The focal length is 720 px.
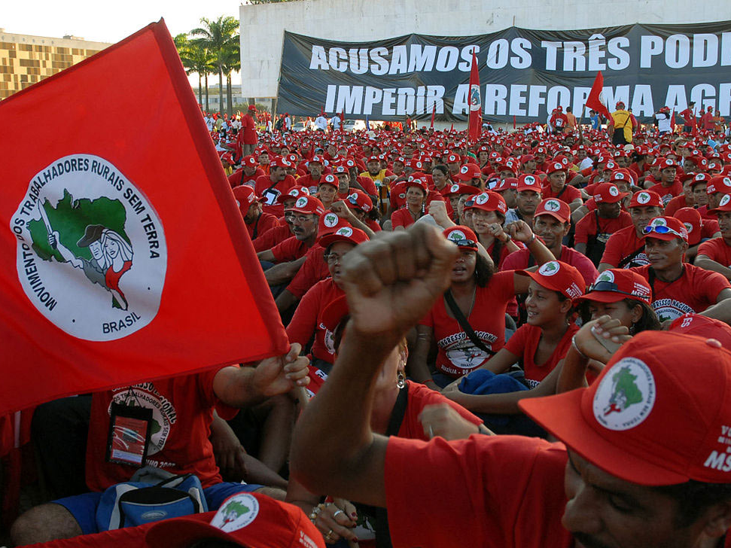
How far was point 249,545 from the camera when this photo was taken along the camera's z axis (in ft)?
6.46

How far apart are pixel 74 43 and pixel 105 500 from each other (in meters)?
85.7

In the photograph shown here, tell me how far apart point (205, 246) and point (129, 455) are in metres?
1.23

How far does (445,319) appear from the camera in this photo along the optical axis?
16.4 feet

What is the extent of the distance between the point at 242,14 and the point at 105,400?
4106 centimetres

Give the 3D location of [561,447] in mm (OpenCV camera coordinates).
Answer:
(460, 408, 1689)

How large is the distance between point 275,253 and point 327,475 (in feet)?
20.6

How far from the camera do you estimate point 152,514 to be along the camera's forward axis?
292cm

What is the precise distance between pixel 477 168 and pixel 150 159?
33.0 ft

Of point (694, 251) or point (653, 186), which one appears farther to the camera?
point (653, 186)

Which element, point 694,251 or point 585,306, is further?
point 694,251

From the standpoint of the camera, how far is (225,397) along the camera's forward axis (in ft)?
11.0

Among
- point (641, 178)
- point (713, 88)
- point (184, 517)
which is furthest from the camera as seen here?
point (713, 88)

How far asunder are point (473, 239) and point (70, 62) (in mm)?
84681

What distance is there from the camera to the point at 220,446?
391 cm

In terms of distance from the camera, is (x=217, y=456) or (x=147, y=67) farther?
(x=217, y=456)

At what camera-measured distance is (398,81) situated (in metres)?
36.5

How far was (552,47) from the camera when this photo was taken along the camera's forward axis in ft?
115

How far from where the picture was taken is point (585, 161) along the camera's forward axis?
1639 centimetres

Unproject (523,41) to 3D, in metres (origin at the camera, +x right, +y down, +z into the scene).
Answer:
(7.79, -11.44, 35.41)

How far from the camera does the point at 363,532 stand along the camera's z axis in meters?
3.02

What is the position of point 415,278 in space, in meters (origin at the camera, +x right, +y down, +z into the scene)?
(0.10, 0.01, 1.36)

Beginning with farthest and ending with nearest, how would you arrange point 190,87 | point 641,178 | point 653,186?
point 641,178 > point 653,186 > point 190,87
